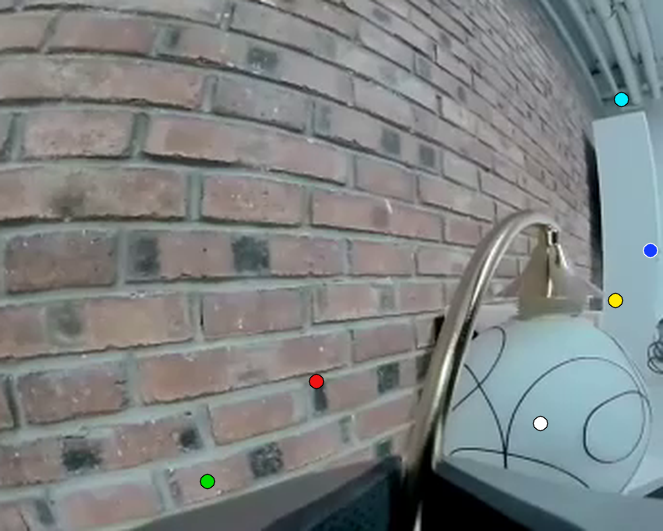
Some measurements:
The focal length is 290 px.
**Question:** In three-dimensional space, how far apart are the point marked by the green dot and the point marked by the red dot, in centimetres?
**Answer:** Roughly 16.9 cm.

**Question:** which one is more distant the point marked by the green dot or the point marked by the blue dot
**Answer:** The point marked by the blue dot.

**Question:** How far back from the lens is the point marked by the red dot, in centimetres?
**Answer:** Roughly 33.9 cm.

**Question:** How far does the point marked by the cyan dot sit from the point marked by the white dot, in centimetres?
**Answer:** Roughly 268.5 cm.

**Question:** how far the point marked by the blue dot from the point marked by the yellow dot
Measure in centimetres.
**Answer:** Roughly 27.3 cm.

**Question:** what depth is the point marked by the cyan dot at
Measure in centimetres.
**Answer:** Roughly 137.7 cm.

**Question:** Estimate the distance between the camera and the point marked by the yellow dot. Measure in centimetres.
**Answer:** Roughly 88.6 cm.

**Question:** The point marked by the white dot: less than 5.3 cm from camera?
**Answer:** No.

